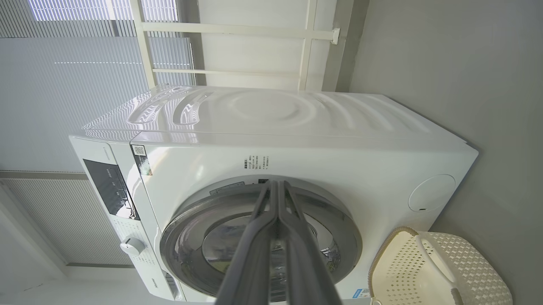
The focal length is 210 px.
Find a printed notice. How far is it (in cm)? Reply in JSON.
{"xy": [257, 161], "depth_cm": 37.2}
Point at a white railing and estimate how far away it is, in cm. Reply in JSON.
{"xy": [306, 33], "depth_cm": 93.0}
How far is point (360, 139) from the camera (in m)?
0.395
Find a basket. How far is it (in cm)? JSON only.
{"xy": [415, 269], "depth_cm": 53.1}
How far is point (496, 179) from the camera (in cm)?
36.9
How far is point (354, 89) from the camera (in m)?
1.002
